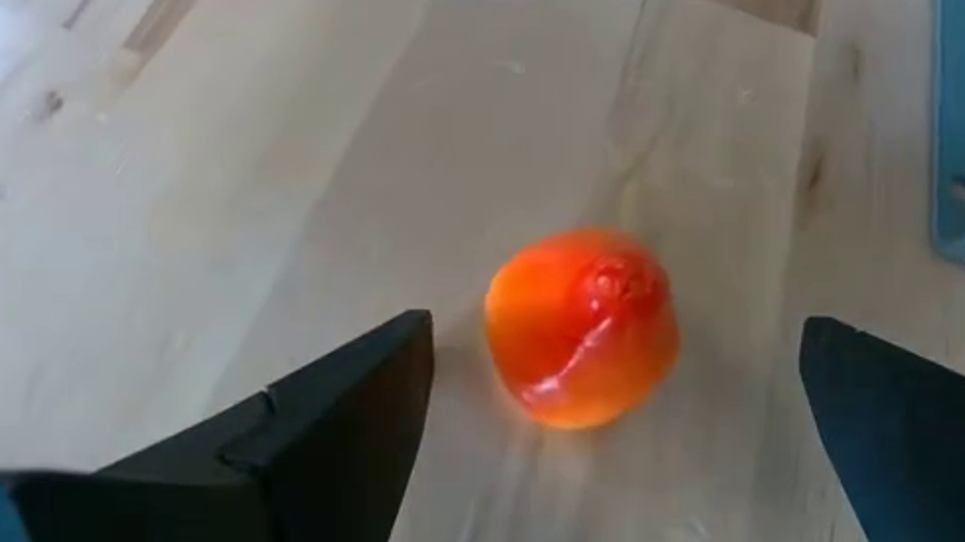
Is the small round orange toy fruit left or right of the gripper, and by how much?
Left by 0.007 metres
